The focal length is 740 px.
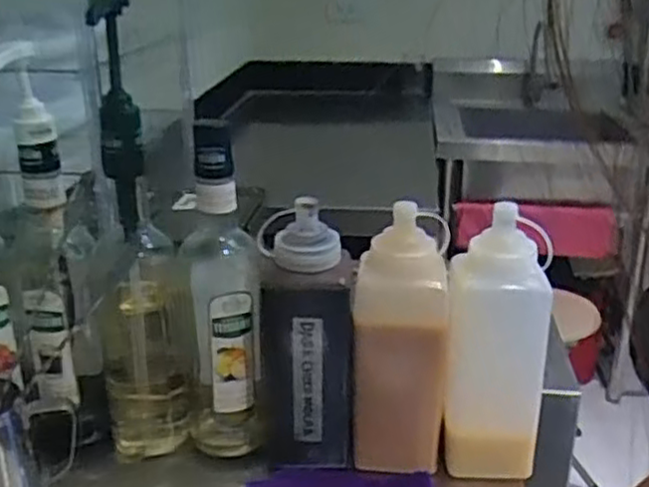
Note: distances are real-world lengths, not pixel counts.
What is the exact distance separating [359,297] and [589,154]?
1.91 meters

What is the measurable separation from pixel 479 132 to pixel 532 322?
1.84 m

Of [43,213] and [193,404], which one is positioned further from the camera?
[193,404]

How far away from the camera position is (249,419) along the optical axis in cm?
69.0

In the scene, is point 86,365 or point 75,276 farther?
point 86,365

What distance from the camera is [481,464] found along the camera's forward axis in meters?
0.66

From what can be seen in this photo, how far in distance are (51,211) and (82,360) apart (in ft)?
0.60

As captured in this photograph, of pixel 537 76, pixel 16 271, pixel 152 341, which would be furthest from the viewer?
pixel 537 76

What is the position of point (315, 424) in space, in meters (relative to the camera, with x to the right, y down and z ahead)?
(-0.008, 0.161, 0.651)

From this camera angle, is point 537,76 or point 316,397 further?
point 537,76

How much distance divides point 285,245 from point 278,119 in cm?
196.6

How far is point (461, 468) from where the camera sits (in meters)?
0.66

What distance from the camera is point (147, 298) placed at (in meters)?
0.69

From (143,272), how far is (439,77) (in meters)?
2.23

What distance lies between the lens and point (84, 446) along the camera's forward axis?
0.71m

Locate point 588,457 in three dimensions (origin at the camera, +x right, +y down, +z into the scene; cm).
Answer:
(26.3, 21.3, 72.7)

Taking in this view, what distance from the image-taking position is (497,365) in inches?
24.56

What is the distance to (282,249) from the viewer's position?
2.039 feet

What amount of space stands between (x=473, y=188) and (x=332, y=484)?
5.505ft

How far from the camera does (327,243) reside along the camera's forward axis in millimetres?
620

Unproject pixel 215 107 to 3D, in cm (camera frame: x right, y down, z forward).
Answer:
(-33.4, -41.8, 226.5)

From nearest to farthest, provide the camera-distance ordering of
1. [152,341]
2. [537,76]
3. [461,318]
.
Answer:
[461,318] < [152,341] < [537,76]

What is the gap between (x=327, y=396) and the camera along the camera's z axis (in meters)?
0.64
